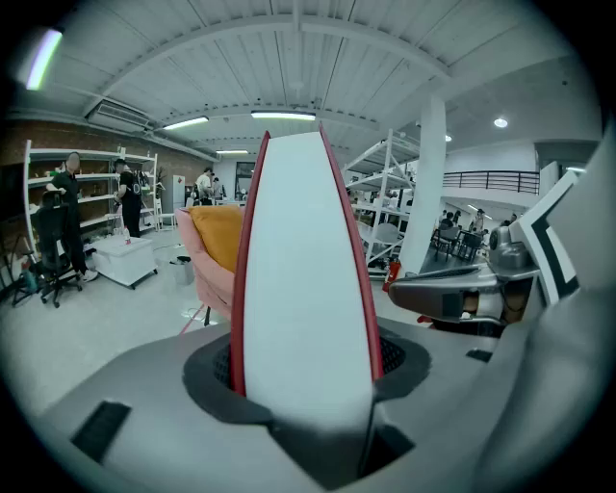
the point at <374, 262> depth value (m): 2.020
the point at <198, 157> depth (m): 4.334
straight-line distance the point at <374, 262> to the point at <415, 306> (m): 2.118
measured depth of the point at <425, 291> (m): 0.095
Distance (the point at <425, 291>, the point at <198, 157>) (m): 7.009
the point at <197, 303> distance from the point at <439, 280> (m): 1.669
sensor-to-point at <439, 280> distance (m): 0.090
